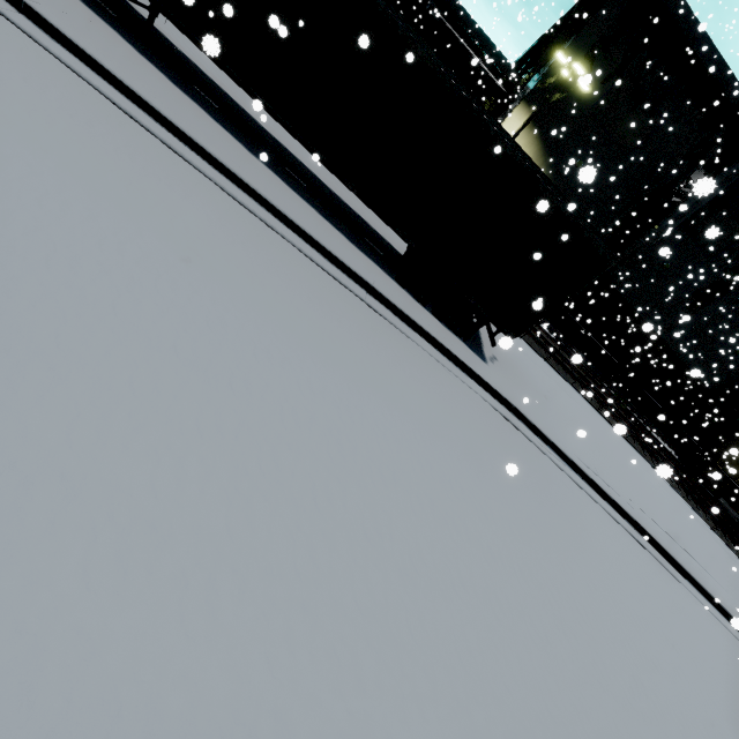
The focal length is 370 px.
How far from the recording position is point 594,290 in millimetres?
28109

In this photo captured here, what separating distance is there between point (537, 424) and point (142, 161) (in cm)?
947

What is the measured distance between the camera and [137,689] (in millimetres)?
1986

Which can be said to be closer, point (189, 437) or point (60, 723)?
point (60, 723)

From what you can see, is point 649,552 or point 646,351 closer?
point 649,552

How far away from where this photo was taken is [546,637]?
14.9 feet

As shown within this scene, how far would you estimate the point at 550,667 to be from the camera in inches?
167

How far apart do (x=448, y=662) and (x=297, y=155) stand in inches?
467

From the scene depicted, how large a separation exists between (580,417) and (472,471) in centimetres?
939

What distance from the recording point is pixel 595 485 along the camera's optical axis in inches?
372

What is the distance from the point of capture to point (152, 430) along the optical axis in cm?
296

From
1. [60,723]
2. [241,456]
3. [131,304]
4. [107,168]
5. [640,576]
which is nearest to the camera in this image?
[60,723]

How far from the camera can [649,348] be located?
29375mm

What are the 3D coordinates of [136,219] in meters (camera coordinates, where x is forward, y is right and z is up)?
(4.50, -2.83, 1.82)

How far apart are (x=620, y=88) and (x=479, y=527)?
94.0 feet

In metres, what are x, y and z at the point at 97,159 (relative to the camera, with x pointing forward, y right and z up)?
(4.75, -3.50, 2.70)

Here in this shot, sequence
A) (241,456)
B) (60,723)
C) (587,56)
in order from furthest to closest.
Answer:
(587,56), (241,456), (60,723)

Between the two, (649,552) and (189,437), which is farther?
(649,552)

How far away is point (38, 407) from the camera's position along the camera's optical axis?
8.31 ft

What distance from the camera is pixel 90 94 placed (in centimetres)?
572

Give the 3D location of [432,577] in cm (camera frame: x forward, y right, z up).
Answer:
(393, 67, -222)

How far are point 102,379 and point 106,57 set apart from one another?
684cm

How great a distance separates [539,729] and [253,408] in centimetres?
420
